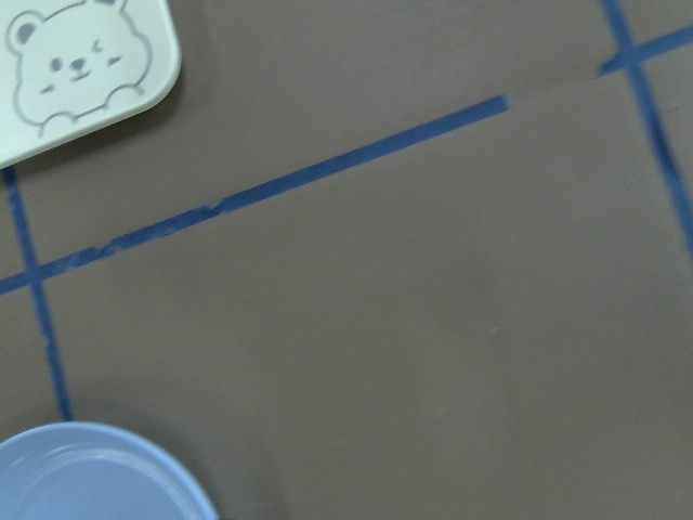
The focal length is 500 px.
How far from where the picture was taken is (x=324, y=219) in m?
0.315

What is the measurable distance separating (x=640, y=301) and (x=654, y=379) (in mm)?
45

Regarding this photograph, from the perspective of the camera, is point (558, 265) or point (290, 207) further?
point (290, 207)

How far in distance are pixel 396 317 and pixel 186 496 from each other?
16.9 cm

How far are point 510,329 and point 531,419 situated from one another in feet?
0.174

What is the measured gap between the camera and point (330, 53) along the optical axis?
0.319 m

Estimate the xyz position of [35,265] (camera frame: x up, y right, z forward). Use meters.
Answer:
(-0.005, -0.213, 0.340)

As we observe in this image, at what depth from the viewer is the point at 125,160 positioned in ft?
1.099

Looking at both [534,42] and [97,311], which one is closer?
[534,42]

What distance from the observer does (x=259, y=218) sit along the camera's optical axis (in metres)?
0.320

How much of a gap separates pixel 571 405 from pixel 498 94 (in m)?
0.189

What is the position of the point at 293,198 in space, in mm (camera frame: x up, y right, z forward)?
(38, -34, 318)

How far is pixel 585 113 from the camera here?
0.972 ft

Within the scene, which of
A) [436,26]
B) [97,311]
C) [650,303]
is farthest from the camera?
[97,311]

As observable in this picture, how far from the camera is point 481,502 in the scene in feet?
0.960

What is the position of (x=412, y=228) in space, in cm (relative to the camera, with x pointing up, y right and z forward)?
(1.9, 3.9, 30.7)

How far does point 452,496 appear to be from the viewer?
295 millimetres

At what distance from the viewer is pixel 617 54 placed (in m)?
0.295

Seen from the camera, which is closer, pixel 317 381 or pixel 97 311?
pixel 317 381

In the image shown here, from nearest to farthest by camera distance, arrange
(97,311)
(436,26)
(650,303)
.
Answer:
(650,303)
(436,26)
(97,311)

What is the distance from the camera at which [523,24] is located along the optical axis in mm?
303

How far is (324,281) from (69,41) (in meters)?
0.242

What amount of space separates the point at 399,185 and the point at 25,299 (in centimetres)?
26.3
